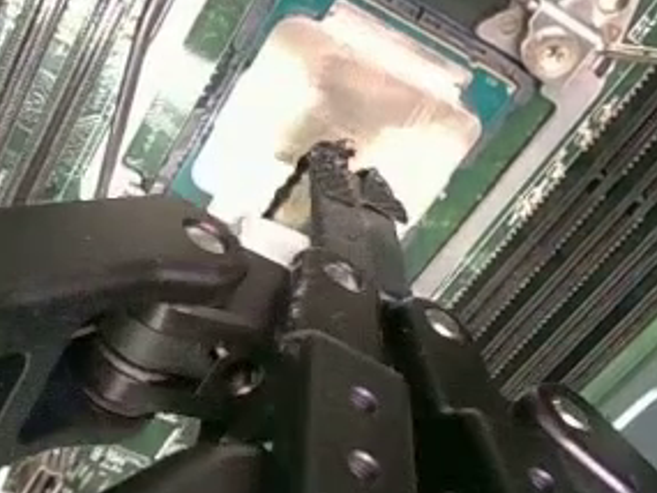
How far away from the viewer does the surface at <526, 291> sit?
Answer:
195 millimetres
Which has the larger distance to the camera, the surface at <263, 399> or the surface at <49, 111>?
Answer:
the surface at <49, 111>
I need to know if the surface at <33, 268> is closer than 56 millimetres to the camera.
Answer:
no
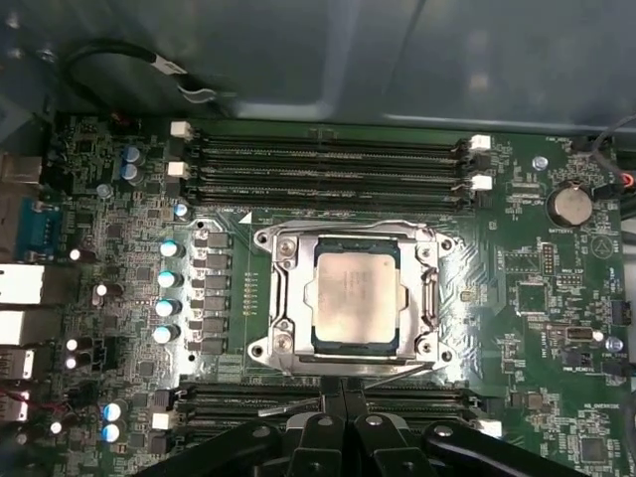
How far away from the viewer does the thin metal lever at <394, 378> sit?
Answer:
193 millimetres
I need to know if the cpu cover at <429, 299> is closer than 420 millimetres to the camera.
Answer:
yes
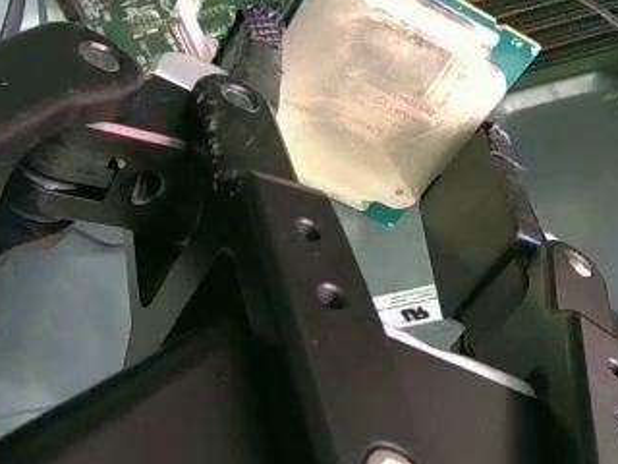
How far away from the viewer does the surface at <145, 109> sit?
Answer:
108 millimetres
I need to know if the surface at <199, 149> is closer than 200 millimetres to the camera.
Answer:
yes
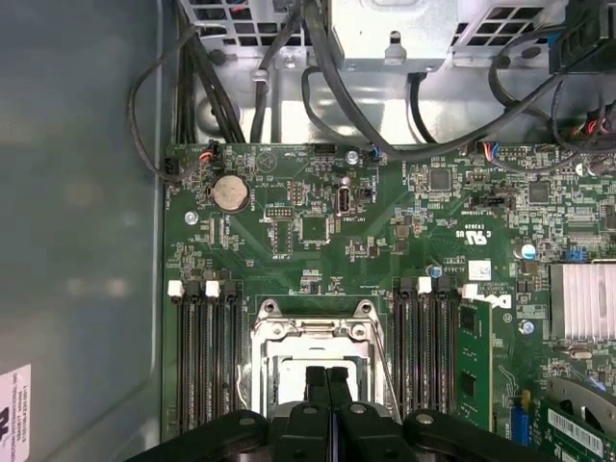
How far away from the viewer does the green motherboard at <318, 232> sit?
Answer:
224 millimetres
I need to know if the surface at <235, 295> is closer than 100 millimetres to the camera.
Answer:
no
